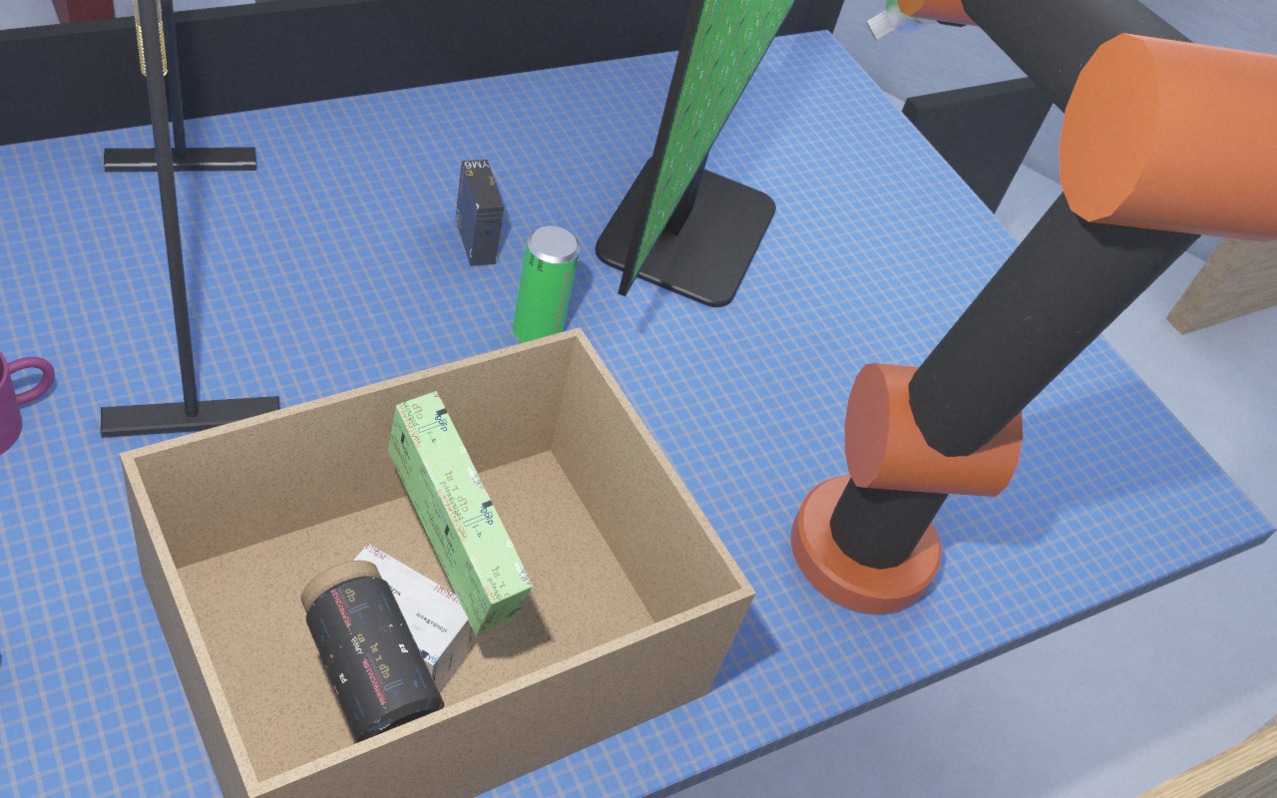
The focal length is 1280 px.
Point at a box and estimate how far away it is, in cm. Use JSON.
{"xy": [479, 212], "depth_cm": 136.2}
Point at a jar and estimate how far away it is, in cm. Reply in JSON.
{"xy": [368, 649], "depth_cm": 94.4}
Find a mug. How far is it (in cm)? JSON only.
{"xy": [14, 400], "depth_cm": 114.5}
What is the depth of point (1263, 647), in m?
2.448
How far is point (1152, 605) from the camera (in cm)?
246.3
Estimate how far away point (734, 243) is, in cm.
151.4
